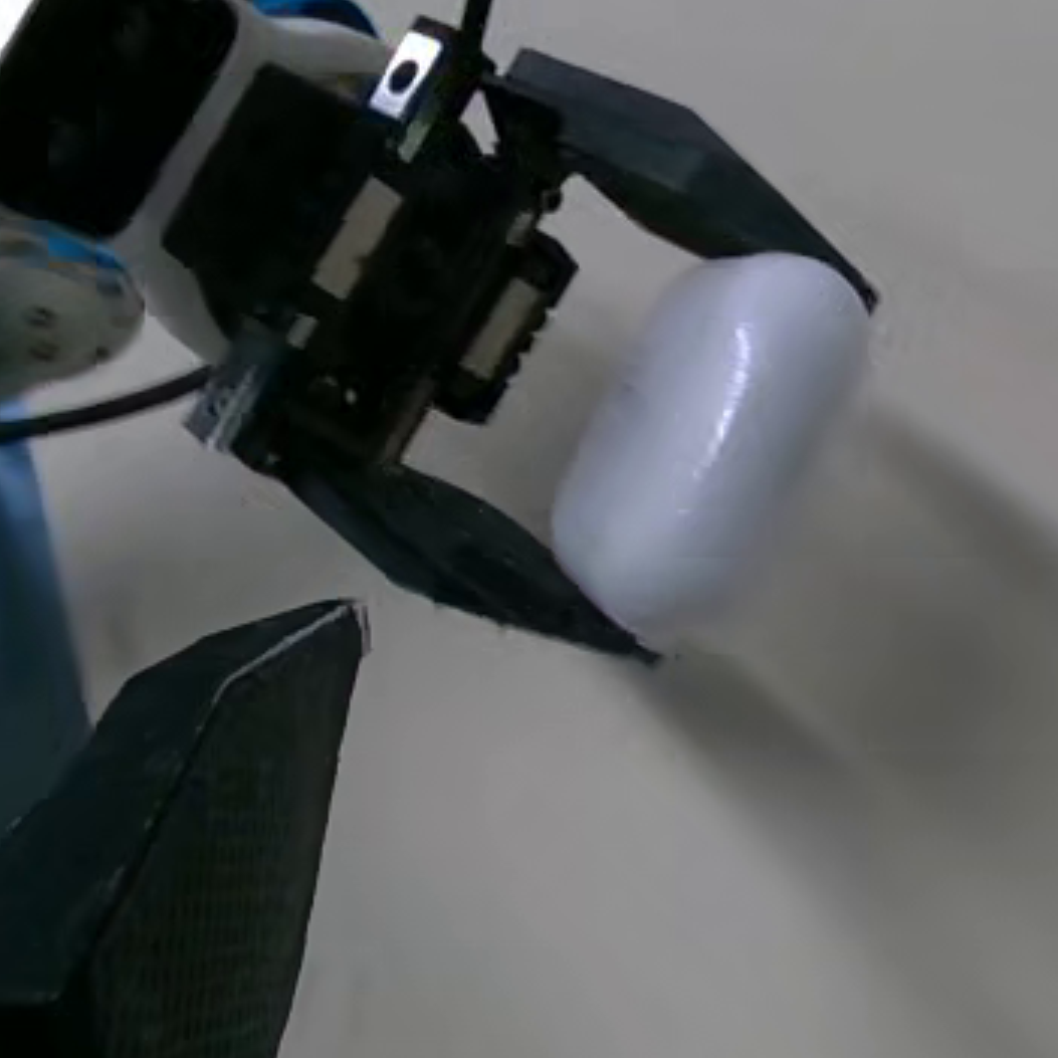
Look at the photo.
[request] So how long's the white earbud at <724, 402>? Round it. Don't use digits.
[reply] five centimetres
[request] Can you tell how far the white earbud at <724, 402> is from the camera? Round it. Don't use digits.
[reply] fifteen centimetres
